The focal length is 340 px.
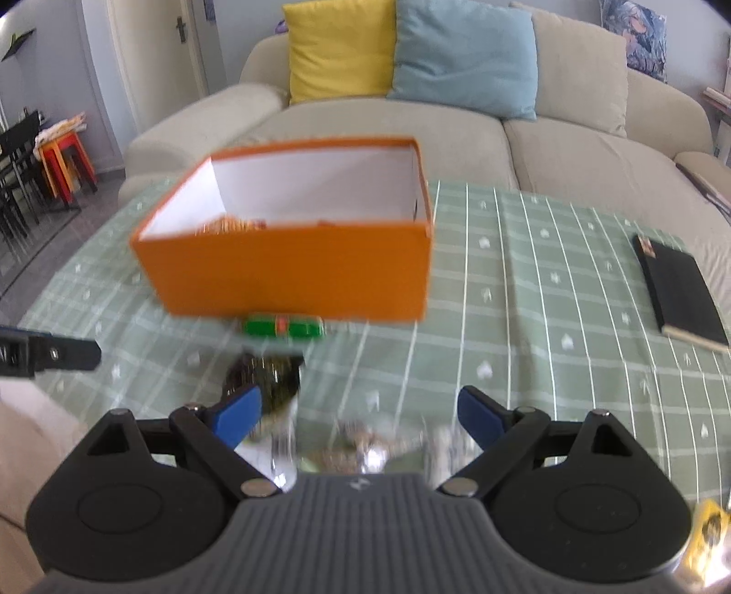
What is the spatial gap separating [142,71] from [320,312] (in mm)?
2692

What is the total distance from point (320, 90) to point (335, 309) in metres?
0.98

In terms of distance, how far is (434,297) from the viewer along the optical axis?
0.37 metres

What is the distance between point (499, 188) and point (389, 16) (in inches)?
30.01

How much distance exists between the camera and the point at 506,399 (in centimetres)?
28.2

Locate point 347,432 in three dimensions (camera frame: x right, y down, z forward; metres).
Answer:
(-0.009, 0.089, 0.234)

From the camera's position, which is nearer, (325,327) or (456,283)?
(325,327)

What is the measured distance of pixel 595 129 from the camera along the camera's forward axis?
2.593 feet

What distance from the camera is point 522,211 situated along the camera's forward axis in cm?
48.8

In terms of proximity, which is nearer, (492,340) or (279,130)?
(492,340)

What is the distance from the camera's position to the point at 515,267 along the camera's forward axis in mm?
395

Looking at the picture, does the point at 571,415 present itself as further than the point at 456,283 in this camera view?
No

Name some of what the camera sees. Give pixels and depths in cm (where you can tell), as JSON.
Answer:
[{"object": "dark clear-wrapped snack", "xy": [265, 370]}, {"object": "green snack bar", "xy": [283, 327], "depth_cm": 32.9}, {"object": "black notebook", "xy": [681, 293]}, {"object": "orange box", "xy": [293, 274], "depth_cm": 30.8}, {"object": "clear shiny pack", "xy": [379, 446]}, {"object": "yellow wrapper", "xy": [708, 526]}]

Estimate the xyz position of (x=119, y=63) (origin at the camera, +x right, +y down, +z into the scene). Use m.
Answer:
(-1.640, -1.667, 1.418)

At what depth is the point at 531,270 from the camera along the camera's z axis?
393 mm

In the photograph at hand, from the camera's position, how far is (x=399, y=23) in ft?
2.58

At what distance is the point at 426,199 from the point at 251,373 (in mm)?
218

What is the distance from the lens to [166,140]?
29.44 inches
